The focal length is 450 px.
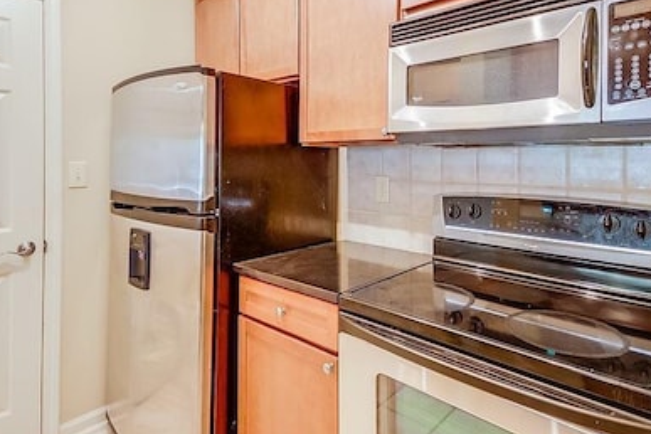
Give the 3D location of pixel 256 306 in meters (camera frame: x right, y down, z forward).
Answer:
(-0.24, 0.31, 1.64)

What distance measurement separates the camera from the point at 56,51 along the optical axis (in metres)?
1.94

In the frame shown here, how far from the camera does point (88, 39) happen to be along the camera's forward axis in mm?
2043

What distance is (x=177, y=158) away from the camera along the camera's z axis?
1.63 metres

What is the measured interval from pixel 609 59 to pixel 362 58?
2.66 ft

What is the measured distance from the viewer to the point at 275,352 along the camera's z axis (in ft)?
5.22

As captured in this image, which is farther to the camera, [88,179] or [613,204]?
[88,179]

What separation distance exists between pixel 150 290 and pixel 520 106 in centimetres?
149

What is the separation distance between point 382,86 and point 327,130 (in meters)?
0.30

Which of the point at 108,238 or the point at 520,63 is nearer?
the point at 520,63

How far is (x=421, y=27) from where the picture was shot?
1.32 m

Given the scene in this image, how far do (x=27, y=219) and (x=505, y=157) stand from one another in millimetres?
1974

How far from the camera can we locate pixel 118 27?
213 cm

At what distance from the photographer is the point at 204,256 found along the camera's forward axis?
63.2 inches

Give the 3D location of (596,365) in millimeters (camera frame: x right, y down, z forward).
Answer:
(531, 284, 901)

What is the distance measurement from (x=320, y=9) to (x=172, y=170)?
2.76 feet

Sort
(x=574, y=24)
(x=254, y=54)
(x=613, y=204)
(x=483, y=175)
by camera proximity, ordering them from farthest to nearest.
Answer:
(x=254, y=54), (x=483, y=175), (x=613, y=204), (x=574, y=24)

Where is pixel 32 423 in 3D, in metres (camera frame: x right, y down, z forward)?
(-1.26, 0.87, 2.10)

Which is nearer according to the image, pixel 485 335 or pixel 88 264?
pixel 485 335

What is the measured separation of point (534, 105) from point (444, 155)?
65 cm

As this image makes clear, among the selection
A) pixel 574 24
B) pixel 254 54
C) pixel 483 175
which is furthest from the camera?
pixel 254 54

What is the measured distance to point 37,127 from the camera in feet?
6.33

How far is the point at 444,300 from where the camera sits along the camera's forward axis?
130 centimetres
